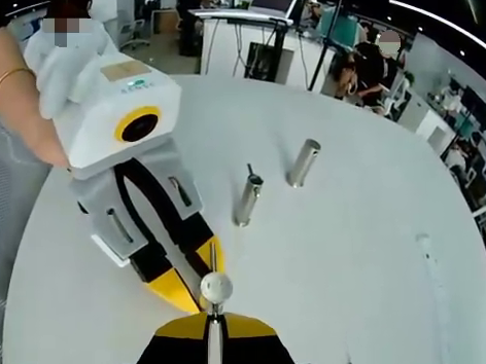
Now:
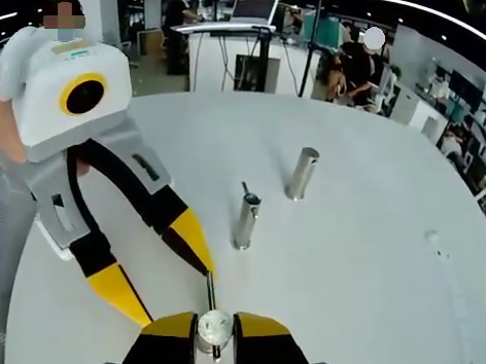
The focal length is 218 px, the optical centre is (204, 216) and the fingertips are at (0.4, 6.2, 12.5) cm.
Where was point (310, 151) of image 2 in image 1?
[313, 143]
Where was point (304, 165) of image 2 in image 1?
[306, 156]
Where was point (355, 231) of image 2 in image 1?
[349, 224]
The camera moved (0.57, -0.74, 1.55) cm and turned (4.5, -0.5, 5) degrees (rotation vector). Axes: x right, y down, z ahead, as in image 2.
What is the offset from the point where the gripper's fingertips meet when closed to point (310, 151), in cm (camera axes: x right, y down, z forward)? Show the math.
Same point in image 1: (313, 143)
Lens distortion: too large to triangulate
Depth by eye ≈ 20.1 cm
Right of the camera ≈ 11.0 cm
Down from the camera ≈ -6.8 cm
From the fingertips = (right, down, depth) − fingertips = (11.0, -6.8, 20.1) − (0.4, 6.2, 12.5) = (10.6, -13.0, 7.6) cm
Would the fingertips close on that exact spot? no
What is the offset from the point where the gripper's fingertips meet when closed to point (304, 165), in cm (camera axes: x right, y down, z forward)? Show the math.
Same point in image 1: (306, 156)
Lens distortion: too large to triangulate
Depth by eye ≈ 20.7 cm
Right of the camera ≈ 10.5 cm
Down from the camera ≈ -5.3 cm
From the fingertips = (right, down, depth) − fingertips = (10.5, -5.3, 20.7) − (0.4, 6.2, 12.5) = (10.1, -11.5, 8.2) cm
Would the fingertips close on that exact spot? no
